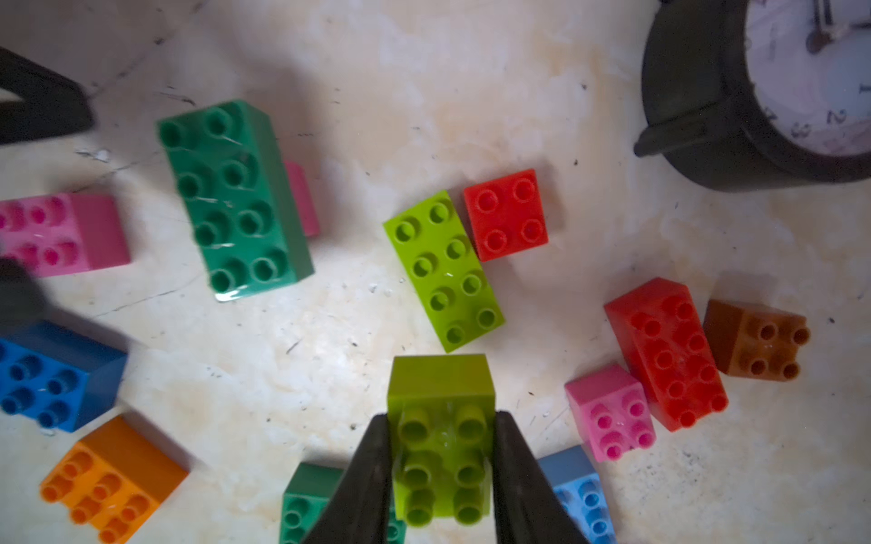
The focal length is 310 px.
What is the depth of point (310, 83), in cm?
14.2
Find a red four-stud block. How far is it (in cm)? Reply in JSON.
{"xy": [506, 214], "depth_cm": 13.4}
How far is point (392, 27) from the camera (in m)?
0.139
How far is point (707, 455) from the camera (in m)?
0.176
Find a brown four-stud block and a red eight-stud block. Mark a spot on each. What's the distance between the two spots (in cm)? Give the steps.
Brown four-stud block: at (754, 339), depth ≈ 14.5 cm
Red eight-stud block: at (665, 352), depth ≈ 14.4 cm
Gap in the image plane ≈ 4.4 cm
Depth gap = 14.5 - 14.4 = 0.1 cm
Distance = sqrt(gap in the image plane^2 + depth gap^2) = sqrt(4.4^2 + 0.1^2) = 4.4 cm
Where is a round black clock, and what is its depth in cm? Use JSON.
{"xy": [707, 103], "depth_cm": 11.6}
